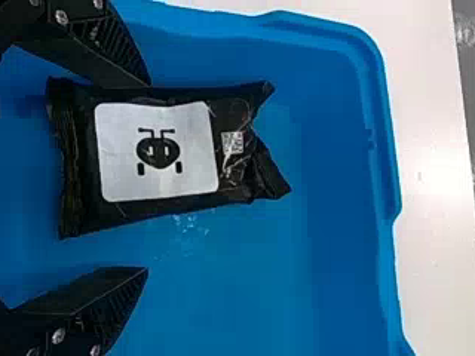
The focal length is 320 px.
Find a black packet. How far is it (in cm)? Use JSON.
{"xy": [135, 140], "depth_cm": 18.9}
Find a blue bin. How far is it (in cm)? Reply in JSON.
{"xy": [270, 284], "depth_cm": 23.8}
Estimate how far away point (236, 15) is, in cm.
17.4
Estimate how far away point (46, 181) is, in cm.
18.4
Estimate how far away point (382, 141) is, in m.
0.202
